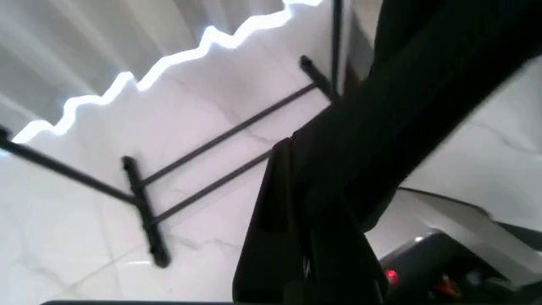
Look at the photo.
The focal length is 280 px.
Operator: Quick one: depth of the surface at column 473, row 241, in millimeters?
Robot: 476 millimeters.
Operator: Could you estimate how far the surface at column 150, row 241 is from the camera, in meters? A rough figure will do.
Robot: 0.79 meters.
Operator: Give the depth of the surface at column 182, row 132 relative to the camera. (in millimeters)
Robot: 979 millimeters.
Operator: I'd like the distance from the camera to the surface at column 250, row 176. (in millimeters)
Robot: 871 millimeters.
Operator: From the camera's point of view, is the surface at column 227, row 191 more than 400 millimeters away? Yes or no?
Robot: Yes.
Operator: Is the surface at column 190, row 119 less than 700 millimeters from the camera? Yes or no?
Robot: No.
